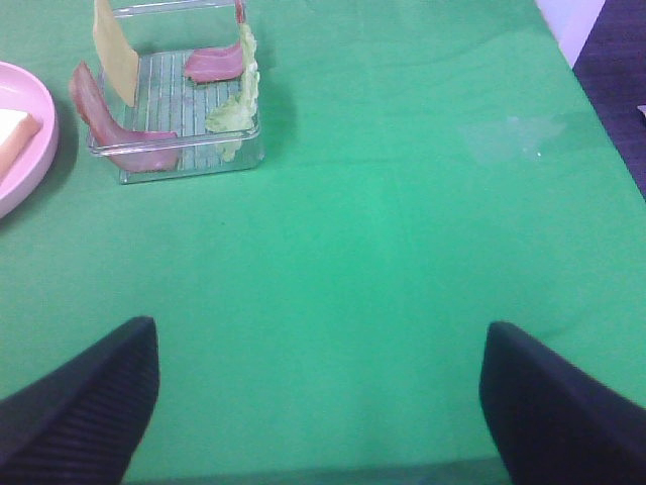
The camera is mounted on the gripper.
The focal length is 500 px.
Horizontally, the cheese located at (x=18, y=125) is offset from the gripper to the left.
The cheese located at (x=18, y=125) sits 425 mm from the camera.
